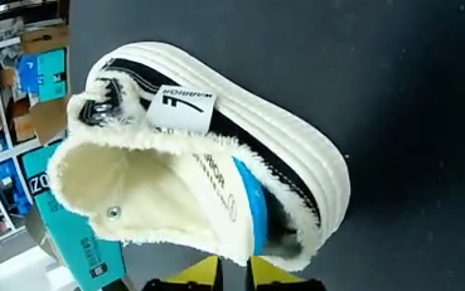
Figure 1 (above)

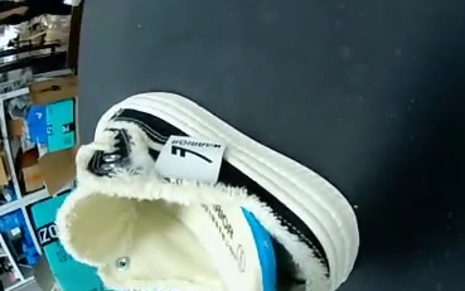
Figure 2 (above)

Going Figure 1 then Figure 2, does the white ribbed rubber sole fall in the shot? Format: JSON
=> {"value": "yes"}
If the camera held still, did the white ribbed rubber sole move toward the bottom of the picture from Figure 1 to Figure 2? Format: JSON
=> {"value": "yes"}
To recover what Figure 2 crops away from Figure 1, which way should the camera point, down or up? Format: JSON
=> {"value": "down"}
